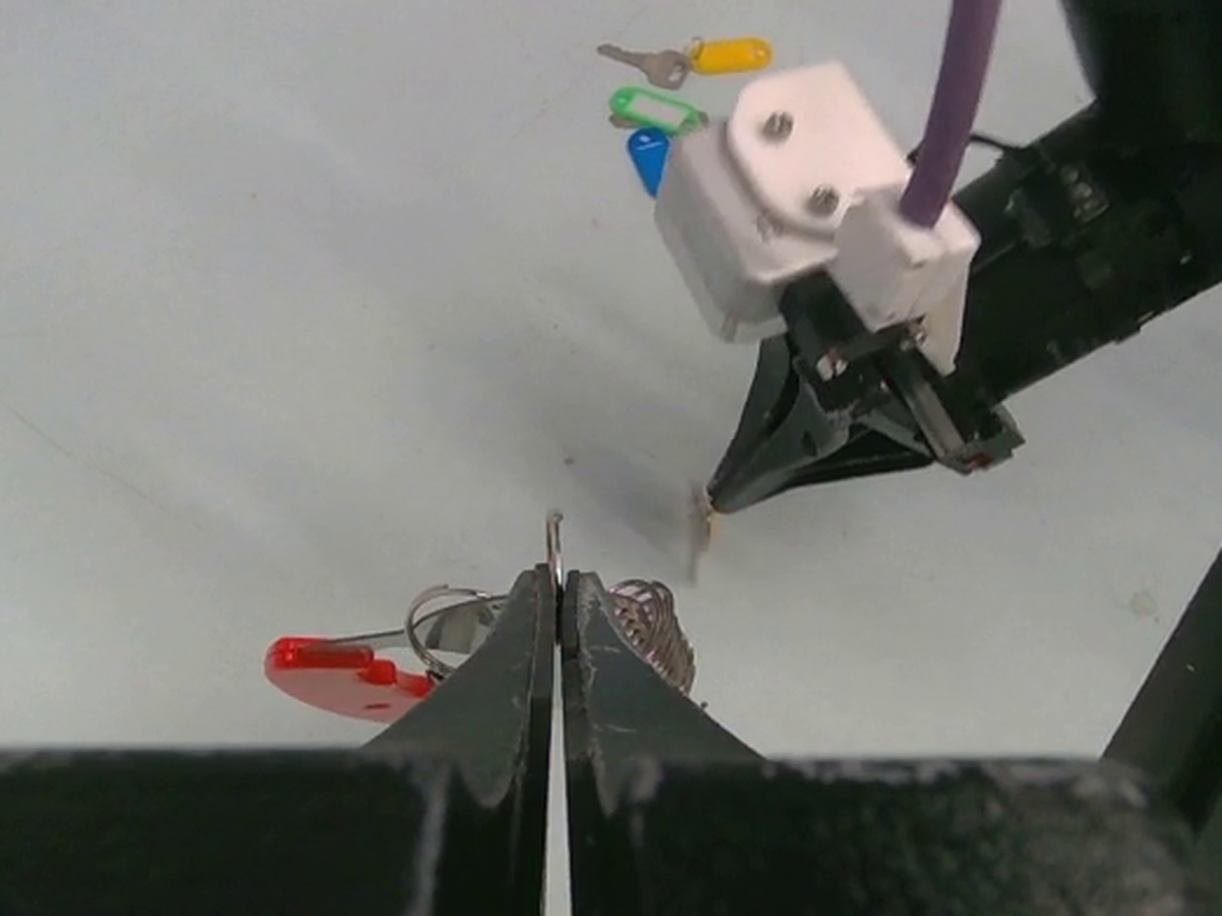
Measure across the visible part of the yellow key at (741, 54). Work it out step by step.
Real size: about 4.7 cm
Edges: (690, 58), (772, 53)
Size in pixels = sqrt((772 - 690)^2 + (58 - 53)^2) = 82 px
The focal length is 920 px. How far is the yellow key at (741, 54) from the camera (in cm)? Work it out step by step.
Depth = focal length * real size / size in pixels = 920 * 4.7 / 82 = 52.7 cm
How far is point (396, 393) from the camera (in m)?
0.425
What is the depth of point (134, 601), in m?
0.380
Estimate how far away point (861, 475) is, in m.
0.315
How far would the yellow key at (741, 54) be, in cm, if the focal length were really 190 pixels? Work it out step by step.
Depth = focal length * real size / size in pixels = 190 * 4.7 / 82 = 10.9 cm
